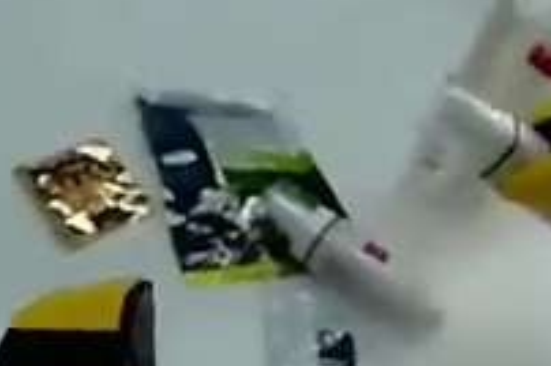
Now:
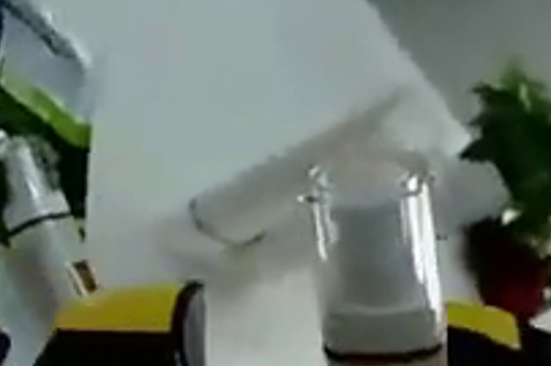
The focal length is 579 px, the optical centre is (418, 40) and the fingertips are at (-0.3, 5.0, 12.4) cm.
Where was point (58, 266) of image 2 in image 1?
[352, 260]
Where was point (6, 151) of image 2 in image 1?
[264, 207]
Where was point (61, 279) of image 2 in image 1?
[360, 269]
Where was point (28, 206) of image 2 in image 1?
[304, 233]
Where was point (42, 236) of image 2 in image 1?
[328, 246]
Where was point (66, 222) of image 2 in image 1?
[339, 224]
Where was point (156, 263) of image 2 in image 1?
[417, 212]
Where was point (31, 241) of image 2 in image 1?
[323, 256]
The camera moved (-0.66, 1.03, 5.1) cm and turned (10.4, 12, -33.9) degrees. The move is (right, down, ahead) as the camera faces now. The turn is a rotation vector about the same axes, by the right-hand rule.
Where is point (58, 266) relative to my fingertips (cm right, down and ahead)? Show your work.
Same point in image 1: (352, 260)
Lens distortion: too large to triangulate
Depth ≈ 19.7 cm
Right of the camera ≈ -15.3 cm
Down from the camera ≈ 9.6 cm
From the fingertips = (right, down, depth) − fingertips = (-15.3, 9.6, 19.7) − (-0.3, 5.0, 12.4) = (-15.0, 4.6, 7.3) cm
Would the fingertips close on that exact spot? no
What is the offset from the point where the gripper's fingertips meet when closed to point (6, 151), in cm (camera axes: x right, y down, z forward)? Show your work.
Same point in image 1: (264, 207)
Lens distortion: too large to triangulate
Depth ≈ 21.0 cm
Right of the camera ≈ -18.7 cm
Down from the camera ≈ 5.0 cm
From the fingertips = (right, down, depth) − fingertips = (-18.7, 5.0, 21.0) − (-0.3, 5.0, 12.4) = (-18.4, 0.0, 8.6) cm
Would the fingertips close on that exact spot? no
